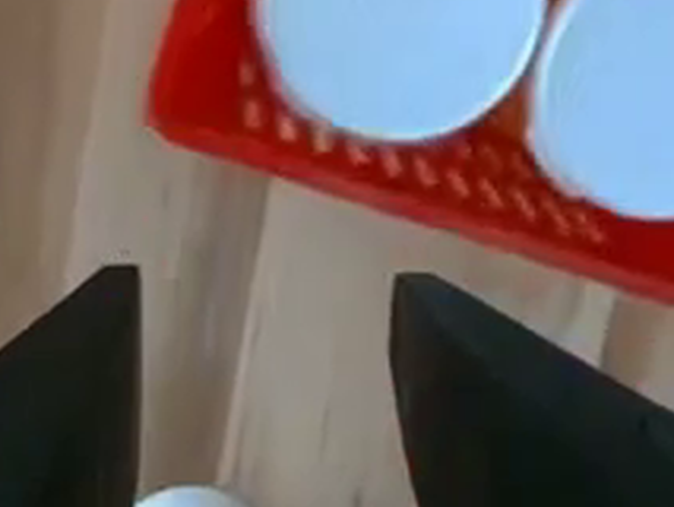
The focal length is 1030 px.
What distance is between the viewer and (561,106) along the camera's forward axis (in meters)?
0.17

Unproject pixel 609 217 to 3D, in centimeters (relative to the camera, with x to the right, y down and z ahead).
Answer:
(4.9, -0.7, 19.8)

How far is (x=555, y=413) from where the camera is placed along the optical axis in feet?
0.25

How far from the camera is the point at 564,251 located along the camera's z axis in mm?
195

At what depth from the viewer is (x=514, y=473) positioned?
0.08 meters

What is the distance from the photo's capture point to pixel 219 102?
17.4 cm

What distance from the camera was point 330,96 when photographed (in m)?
0.16

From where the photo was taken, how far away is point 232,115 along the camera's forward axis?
0.573ft

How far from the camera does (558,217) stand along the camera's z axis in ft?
0.64

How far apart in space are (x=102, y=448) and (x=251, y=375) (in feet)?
0.56

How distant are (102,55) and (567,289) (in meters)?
0.12

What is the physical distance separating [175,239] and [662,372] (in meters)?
0.12

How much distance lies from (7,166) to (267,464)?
0.10 m

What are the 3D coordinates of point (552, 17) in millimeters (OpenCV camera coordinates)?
(34, -38, 169)

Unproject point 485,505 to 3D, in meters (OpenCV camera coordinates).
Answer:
(0.011, 0.019, 0.085)

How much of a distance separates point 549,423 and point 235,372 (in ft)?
0.59

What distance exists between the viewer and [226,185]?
0.773 feet
